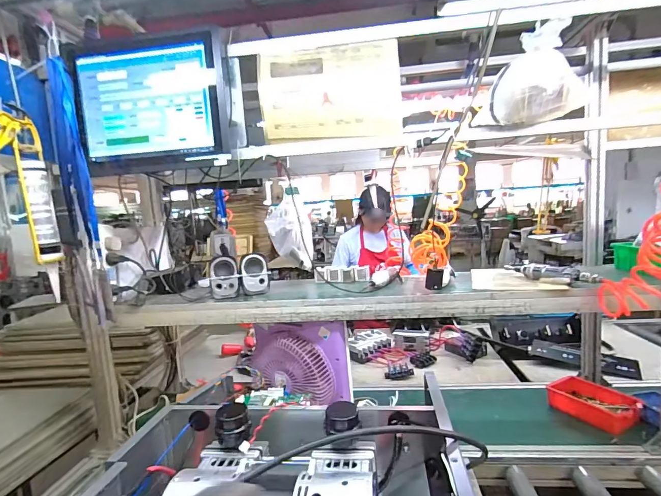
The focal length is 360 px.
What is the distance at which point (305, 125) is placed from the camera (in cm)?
83.8

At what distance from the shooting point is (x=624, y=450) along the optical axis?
0.867 m

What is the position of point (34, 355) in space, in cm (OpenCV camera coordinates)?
(-114.9, 41.8, 143.0)

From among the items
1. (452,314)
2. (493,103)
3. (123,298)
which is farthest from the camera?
(123,298)

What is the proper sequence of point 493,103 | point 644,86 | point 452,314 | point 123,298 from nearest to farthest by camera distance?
1. point 493,103
2. point 452,314
3. point 123,298
4. point 644,86

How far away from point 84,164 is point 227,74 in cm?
36.6

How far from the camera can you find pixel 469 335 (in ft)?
4.736

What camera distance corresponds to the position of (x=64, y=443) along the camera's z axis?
3.611 feet

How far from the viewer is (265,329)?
1079mm

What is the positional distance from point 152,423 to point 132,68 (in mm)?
748

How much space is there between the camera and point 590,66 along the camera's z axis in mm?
1127

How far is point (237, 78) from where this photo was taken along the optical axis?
2.869 feet

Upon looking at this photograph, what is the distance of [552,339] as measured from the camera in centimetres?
149.9

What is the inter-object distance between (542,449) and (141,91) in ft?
4.126

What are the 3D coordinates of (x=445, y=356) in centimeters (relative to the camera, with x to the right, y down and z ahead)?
(47.8, 45.3, 148.8)

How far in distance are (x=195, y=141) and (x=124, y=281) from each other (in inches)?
20.54

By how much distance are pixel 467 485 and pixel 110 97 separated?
1.004 meters

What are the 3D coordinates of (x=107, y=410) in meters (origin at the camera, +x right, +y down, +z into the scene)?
(-0.608, 0.442, 0.994)

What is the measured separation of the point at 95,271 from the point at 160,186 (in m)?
0.611

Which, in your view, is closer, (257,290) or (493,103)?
(493,103)

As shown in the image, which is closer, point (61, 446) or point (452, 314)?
point (452, 314)

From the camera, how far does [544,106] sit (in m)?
0.759

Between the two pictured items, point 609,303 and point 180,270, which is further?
point 180,270
